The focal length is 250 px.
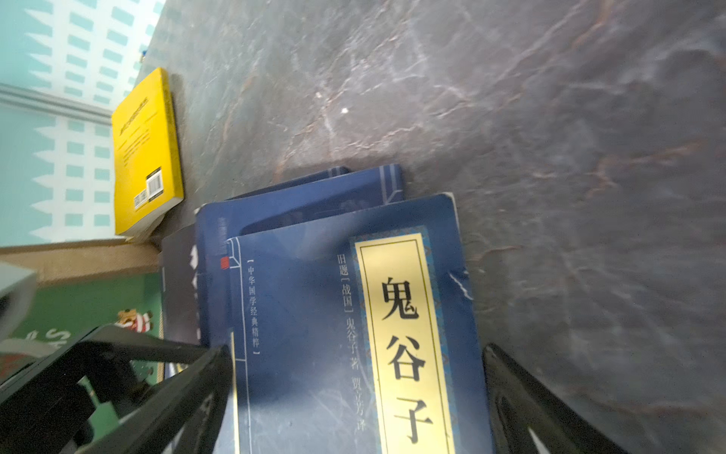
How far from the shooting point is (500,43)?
0.11m

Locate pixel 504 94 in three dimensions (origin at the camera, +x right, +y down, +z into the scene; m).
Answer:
(0.061, -0.049, 0.106)

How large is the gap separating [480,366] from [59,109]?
1.03 metres

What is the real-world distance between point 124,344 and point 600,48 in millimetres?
281

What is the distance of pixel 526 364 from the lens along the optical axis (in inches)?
3.90

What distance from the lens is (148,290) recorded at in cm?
37.4

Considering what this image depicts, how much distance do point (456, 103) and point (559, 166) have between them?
49 millimetres

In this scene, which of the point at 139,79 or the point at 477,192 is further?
the point at 139,79

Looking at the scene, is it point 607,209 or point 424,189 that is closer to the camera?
point 607,209

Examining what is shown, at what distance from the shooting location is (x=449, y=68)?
121 mm

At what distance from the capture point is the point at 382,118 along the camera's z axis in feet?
0.47

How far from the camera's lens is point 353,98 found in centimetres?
15.8

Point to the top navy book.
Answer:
(314, 314)

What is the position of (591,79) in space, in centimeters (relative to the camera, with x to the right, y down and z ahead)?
(8.2, -4.6, 8.9)

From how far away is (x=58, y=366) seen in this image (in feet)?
0.49

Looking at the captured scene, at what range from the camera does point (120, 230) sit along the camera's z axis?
38.4 cm

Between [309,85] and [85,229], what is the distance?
0.82 m

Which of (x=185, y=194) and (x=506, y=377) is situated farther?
(x=185, y=194)
